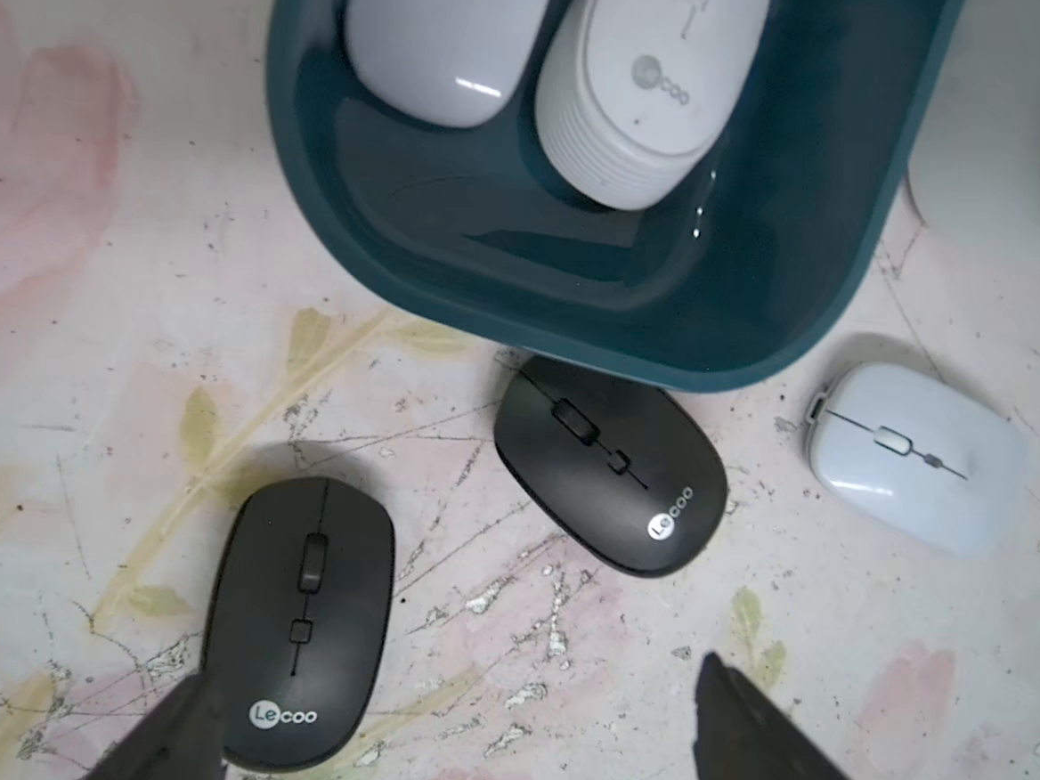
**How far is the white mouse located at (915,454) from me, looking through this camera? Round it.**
23 cm

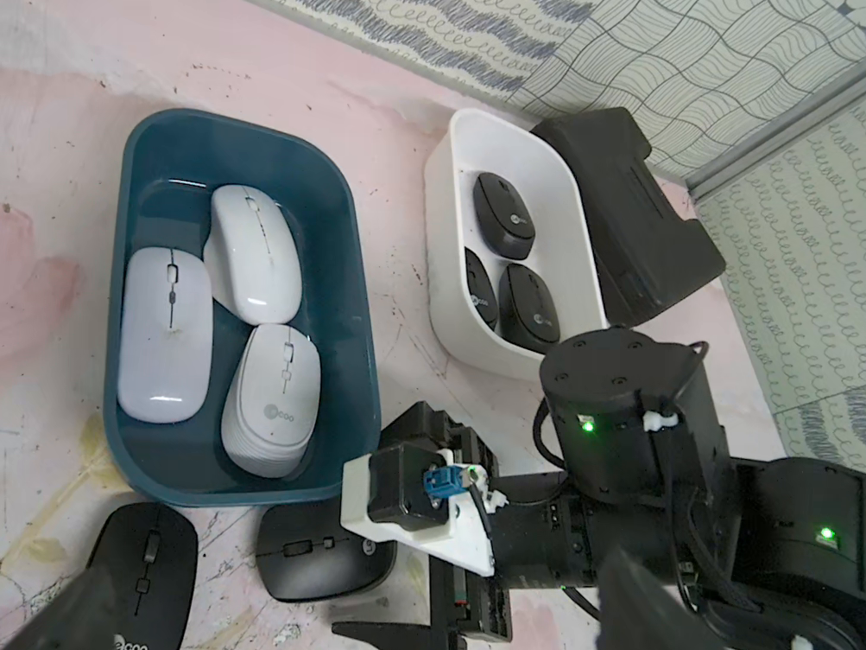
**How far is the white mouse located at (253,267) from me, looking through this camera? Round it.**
41 cm

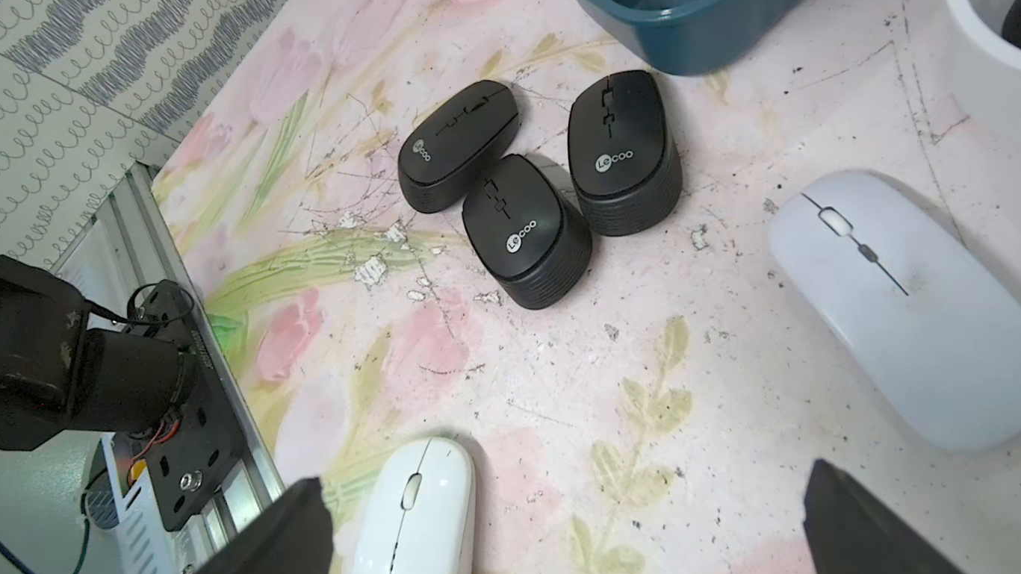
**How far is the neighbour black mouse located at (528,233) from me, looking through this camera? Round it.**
27 cm

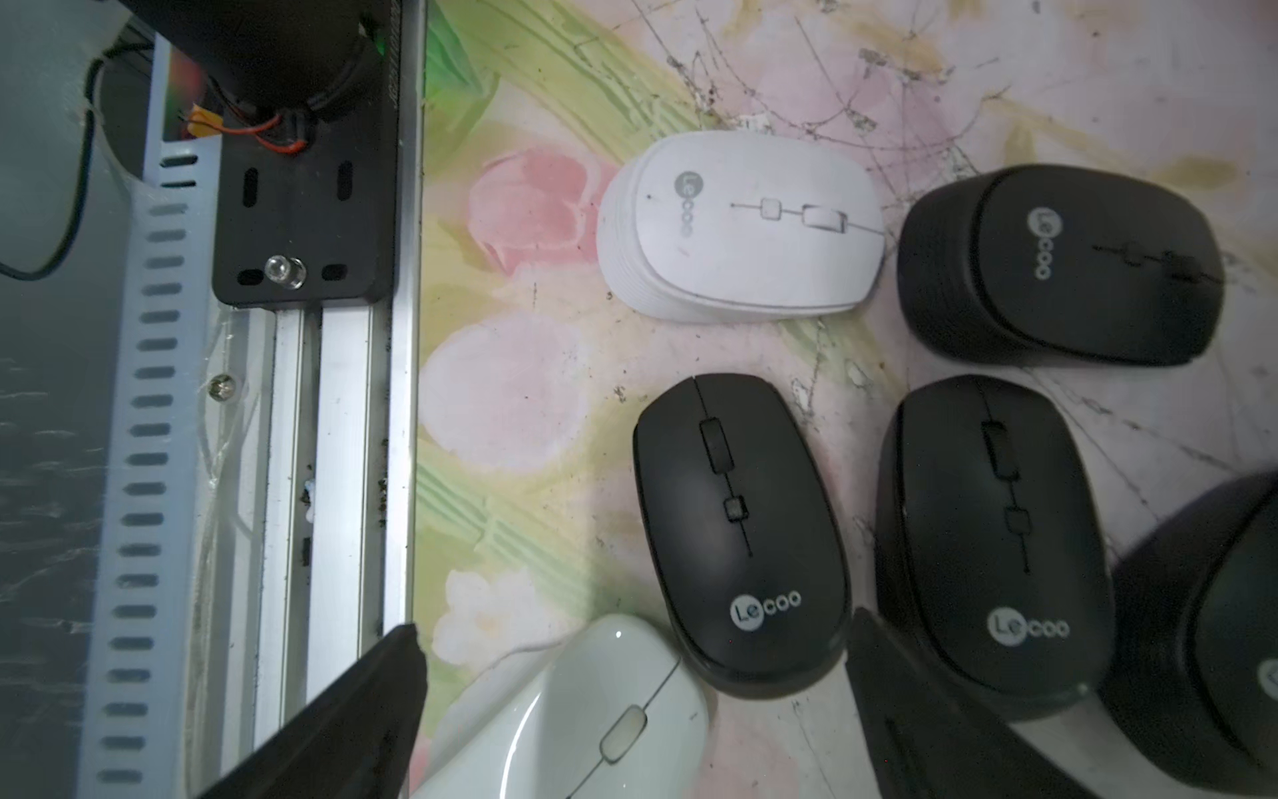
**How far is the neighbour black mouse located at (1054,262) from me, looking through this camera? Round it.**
13 cm

